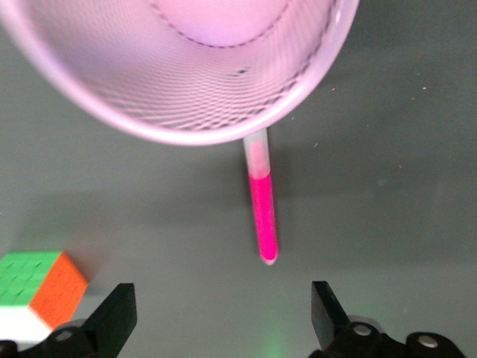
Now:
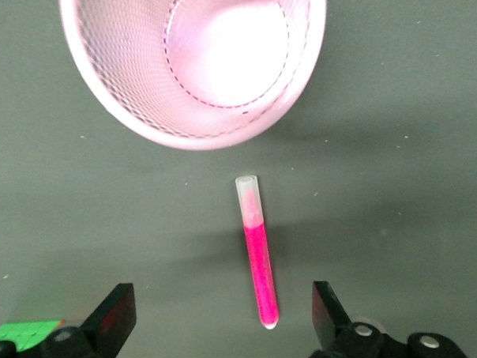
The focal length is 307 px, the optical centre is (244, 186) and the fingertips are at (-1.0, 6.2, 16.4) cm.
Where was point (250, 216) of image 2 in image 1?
[257, 168]
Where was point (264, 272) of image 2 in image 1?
[267, 216]
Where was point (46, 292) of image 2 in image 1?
[43, 227]
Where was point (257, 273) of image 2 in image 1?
[260, 216]
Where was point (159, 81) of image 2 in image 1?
[138, 19]
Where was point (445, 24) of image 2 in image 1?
out of view
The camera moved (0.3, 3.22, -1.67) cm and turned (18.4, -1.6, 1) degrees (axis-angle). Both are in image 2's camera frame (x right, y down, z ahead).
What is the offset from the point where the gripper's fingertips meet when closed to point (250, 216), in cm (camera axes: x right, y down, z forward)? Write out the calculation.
Same point in image 1: (257, 168)
Lens distortion: small
With the camera's turn undone = (257, 168) rotated by (-18.4, 1.6, -1) degrees = (267, 268)
Parallax in y = 268 - 216 = 52 px
Pixels from centre = 268 - 186 = 82 px
Depth = (focal length · move down - pixels from centre · move ahead) / parallax = (307 · 3.22 - 82 · (-1.67)) / 52 = (988.54 - (-136.94)) / 52 = 1125.48 / 52 = 21.6 cm
Right of the camera = (x - centre x) · depth / focal length = (250 - 244) · 21.6 / 307 = 0.4 cm
Down from the camera = (y - centre y) · depth / focal length = (216 - 186) · 21.6 / 307 = 2.1 cm
Offset = (right, down, depth) - fingertips = (0.4, 2.1, 21.6) - (-1.0, 6.2, 16.4) = (1.4, -4.1, 5.2) cm
Would closing now pinch that exact spot? no
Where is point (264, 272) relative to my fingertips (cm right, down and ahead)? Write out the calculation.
Same point in image 1: (267, 216)
Lens distortion: small
With the camera's turn undone = (267, 216) rotated by (-18.4, 1.6, -1) degrees = (280, 322)
Parallax in y = 322 - 272 = 50 px
Pixels from centre = 322 - 186 = 136 px
Depth = (focal length · move down - pixels from centre · move ahead) / parallax = (307 · 3.22 - 136 · (-1.67)) / 50 = (988.54 - (-227.12)) / 50 = 1215.66 / 50 = 24.3 cm
Right of the camera = (x - centre x) · depth / focal length = (264 - 244) · 24.3 / 307 = 1.6 cm
Down from the camera = (y - centre y) · depth / focal length = (272 - 186) · 24.3 / 307 = 6.8 cm
Offset = (right, down, depth) - fingertips = (1.6, 6.8, 24.3) - (-1.0, 6.2, 16.4) = (2.6, 0.6, 7.9) cm
Would closing now pinch that exact spot? no
